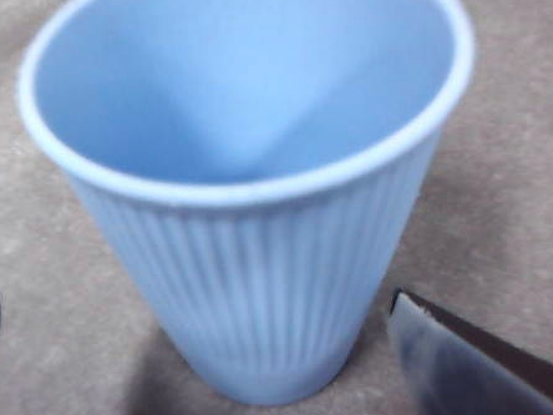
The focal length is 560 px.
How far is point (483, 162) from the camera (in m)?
0.218
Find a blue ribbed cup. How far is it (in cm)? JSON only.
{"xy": [242, 100], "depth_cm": 15.5}
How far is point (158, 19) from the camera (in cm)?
13.5
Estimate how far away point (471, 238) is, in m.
0.195
